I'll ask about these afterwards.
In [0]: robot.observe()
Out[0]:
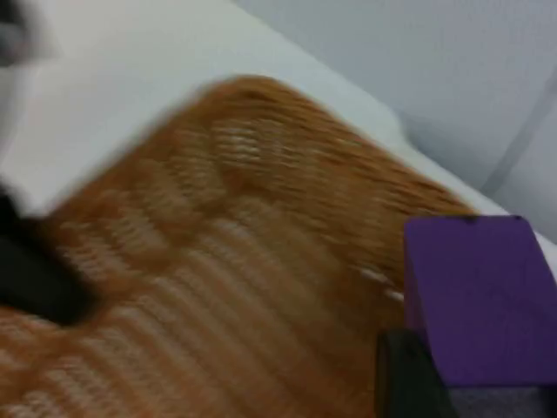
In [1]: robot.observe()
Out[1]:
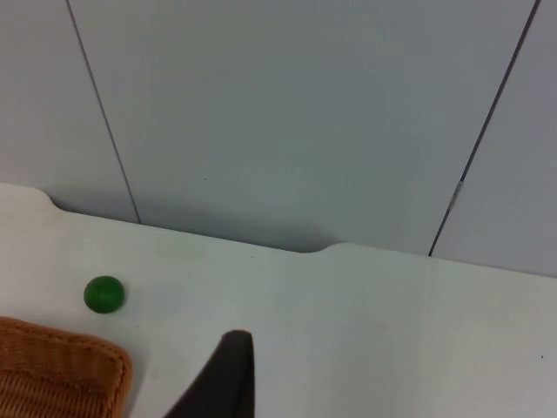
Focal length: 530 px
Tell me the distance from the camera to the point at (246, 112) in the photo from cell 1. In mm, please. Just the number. 559
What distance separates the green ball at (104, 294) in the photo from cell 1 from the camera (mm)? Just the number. 611
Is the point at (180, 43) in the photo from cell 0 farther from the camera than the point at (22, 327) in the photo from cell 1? yes
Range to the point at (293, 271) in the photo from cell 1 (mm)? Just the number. 675
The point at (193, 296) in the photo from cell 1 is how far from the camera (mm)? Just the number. 651
